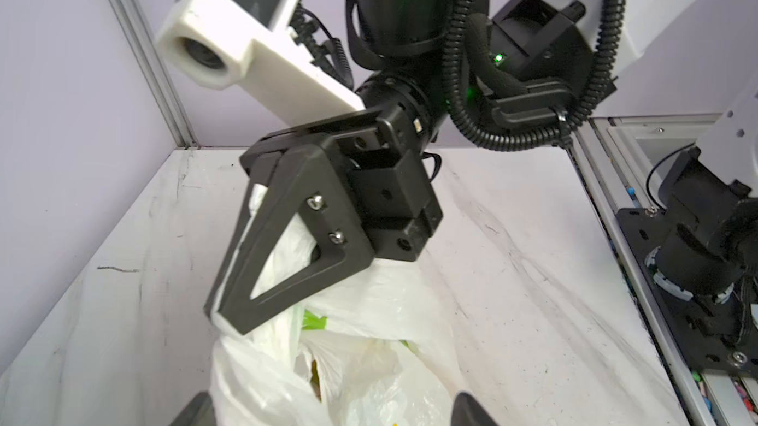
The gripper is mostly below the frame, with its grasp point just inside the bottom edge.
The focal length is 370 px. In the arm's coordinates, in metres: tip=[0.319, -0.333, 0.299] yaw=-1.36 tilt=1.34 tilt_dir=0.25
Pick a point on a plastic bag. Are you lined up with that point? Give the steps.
Plastic bag: pixel (394, 320)
Spot straight below the gripper: below the image
Offset right in the image ~ 0.022 m
Offset up in the image ~ 0.081 m
Image right, in the arm's axes = (cos(yaw), sin(yaw)) = (cos(-1.36), sin(-1.36)) = (0.209, -0.978)
Image up, in the arm's axes = (-sin(yaw), cos(yaw)) = (0.978, 0.209)
Move = offset right * image right + offset up * image up = 0.022 * (0.209, -0.978) + 0.081 * (0.978, 0.209) = (0.084, -0.005) m
New position = tip + move = (0.319, -0.333) + (0.084, -0.005) = (0.403, -0.338) m
Distance to move = sqrt(0.084**2 + (-0.005)**2) = 0.084 m
Lined up (within 0.02 m)? 0.084 >= 0.02, so no
